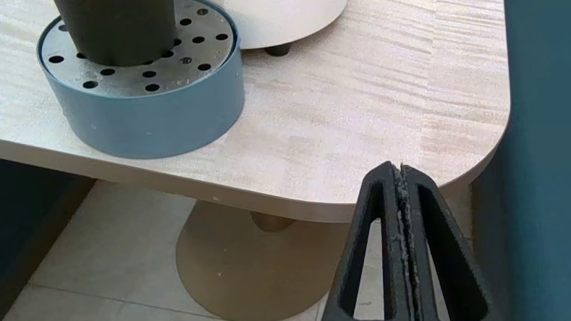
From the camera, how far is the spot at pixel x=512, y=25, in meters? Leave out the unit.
1.005
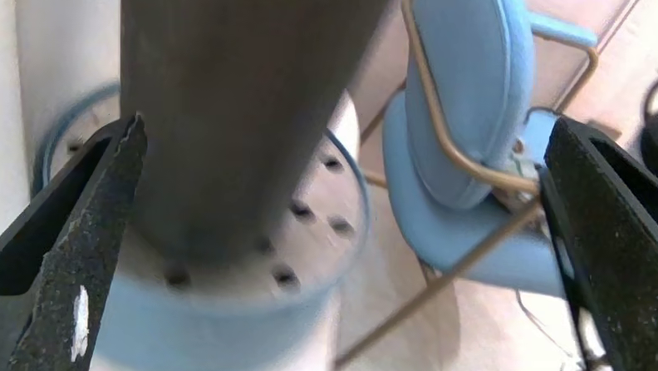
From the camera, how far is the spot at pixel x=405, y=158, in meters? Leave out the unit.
0.949
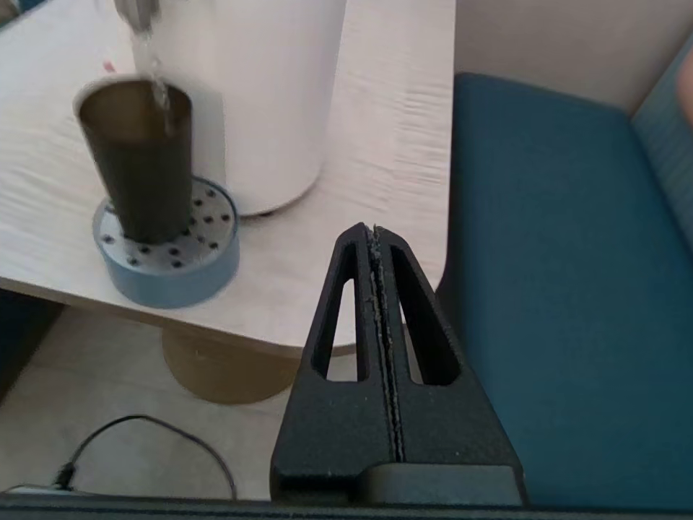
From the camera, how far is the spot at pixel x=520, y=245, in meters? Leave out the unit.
0.960
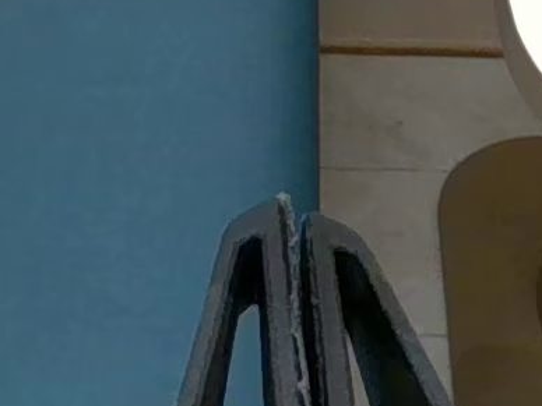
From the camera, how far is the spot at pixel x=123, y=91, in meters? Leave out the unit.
0.868
